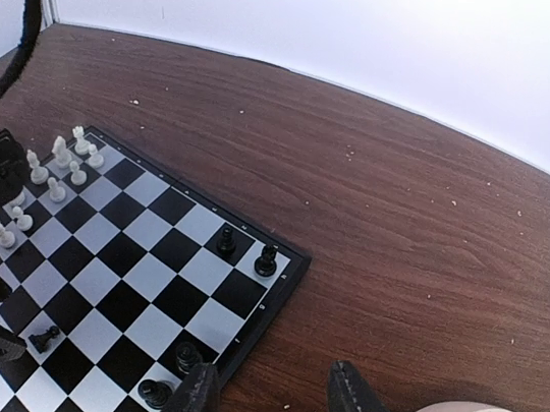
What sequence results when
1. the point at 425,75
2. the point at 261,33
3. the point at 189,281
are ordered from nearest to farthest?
the point at 189,281
the point at 425,75
the point at 261,33

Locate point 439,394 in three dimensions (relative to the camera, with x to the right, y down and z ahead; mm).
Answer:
(136, 156, 234)

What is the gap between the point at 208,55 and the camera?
502 millimetres

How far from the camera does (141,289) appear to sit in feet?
0.797

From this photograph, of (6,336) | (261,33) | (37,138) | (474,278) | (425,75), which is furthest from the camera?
(261,33)

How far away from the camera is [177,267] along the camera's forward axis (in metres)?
0.261

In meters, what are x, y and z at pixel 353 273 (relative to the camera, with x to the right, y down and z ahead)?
(0.070, 0.060, 0.298)

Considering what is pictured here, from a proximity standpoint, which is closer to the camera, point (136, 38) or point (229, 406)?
point (229, 406)

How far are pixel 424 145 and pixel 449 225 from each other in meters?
0.130

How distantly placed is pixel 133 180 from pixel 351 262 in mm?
216

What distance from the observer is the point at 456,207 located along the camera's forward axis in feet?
1.207

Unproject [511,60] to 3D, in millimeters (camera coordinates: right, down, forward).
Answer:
(344, -206, 387)

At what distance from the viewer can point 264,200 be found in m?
0.334

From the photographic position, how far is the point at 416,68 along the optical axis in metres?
0.457

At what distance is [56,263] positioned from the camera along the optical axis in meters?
0.241

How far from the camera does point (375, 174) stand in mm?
381

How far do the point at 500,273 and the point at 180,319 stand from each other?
0.324 metres

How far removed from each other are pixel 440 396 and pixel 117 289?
27.2 cm

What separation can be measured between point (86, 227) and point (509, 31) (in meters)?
0.562

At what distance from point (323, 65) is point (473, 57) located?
9.13 inches

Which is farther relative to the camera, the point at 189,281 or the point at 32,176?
the point at 32,176

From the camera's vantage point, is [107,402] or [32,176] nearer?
[107,402]

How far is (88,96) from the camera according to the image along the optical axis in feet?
1.330
